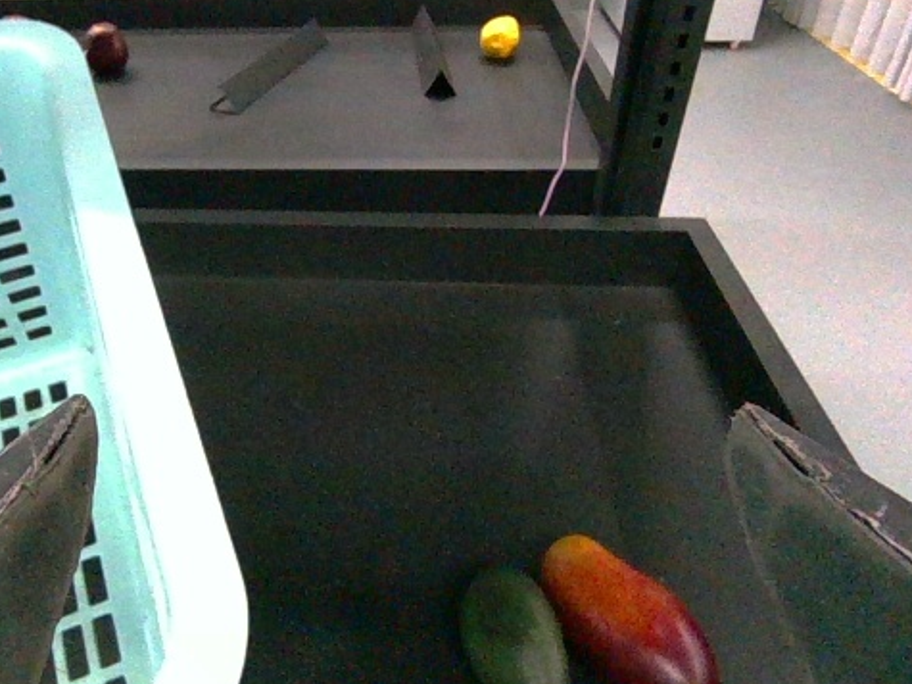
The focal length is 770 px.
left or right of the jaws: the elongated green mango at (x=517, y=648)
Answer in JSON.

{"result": "right"}

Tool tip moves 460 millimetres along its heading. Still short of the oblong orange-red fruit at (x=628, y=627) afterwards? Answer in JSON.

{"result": false}

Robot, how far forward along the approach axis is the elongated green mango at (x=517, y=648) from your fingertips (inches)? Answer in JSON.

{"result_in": 7.6}

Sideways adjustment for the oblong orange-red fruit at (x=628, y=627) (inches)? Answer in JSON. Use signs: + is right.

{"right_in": 6.2}

